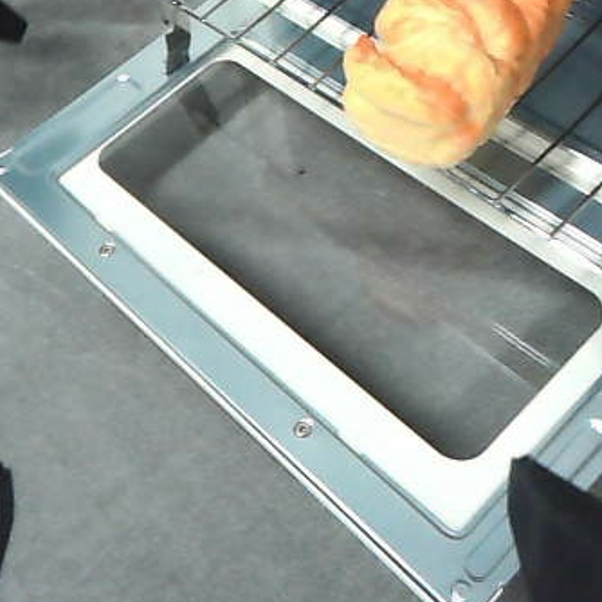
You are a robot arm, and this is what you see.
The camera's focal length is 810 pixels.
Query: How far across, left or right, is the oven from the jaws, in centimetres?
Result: right by 7
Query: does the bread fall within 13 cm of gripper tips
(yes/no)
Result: no
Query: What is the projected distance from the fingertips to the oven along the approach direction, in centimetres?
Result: 22
